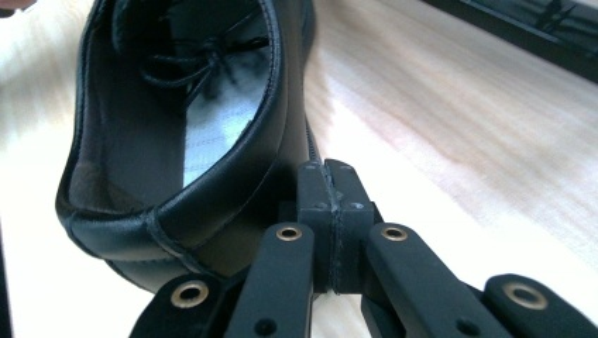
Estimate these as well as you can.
depth of the spot at (289, 249)
Use mm. Roughly is fine. Answer in JSON.
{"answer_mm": 66}

So how far away from us is the spot at (507, 214) in this picture in mm? Roughly is fine. Answer in JSON.
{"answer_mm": 136}

As seen in the photo, which lies farther from the camera: the spot at (539, 279) or the spot at (237, 72)? Answer in JSON.
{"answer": "spot at (237, 72)"}

For this image, determine the depth of the spot at (186, 51). Use mm. Roughly is fine. Answer in JSON.
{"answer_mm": 206}

Please compute the straight-line distance between the spot at (289, 249) and the spot at (93, 310). Use mm. Roughly is fine. Answer in JSON.
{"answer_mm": 167}

